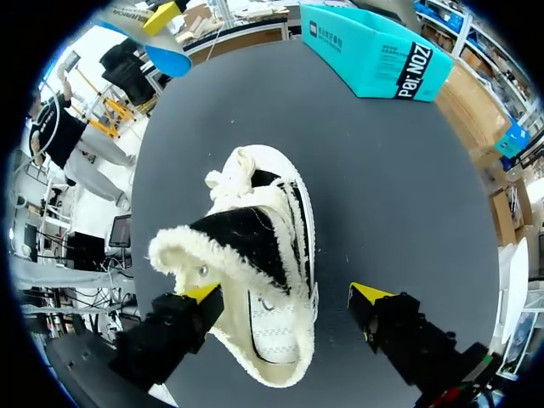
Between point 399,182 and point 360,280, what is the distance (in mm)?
143

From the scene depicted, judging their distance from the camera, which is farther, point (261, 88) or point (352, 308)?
point (261, 88)

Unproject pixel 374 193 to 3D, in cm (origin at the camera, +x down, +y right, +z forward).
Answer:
(-3.0, 11.7, 20.8)

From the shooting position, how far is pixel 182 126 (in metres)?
0.278

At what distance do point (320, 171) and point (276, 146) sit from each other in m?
0.071

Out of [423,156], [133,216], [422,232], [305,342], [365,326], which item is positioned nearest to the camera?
[365,326]

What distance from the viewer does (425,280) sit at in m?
0.171

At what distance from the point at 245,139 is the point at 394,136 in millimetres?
239

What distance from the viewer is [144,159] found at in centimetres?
27.2

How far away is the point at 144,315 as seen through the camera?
7.70 inches

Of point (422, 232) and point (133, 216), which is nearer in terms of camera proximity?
point (422, 232)

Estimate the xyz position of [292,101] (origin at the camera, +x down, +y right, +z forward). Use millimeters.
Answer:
(-197, 16, 260)

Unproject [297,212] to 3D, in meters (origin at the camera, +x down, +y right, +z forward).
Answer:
(-0.003, 0.012, 0.149)

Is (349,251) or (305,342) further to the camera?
(349,251)

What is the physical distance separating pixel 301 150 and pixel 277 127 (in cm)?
5.8

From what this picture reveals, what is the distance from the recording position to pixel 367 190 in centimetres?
20.9

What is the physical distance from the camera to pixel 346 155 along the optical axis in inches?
8.83

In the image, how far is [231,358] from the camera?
0.567 feet

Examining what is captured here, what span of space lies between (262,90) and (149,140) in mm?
267

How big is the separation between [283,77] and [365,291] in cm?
38.4

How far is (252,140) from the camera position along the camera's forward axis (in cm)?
24.4

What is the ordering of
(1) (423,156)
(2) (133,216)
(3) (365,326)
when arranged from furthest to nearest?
(2) (133,216) > (1) (423,156) > (3) (365,326)

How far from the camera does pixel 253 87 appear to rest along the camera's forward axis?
0.282 meters
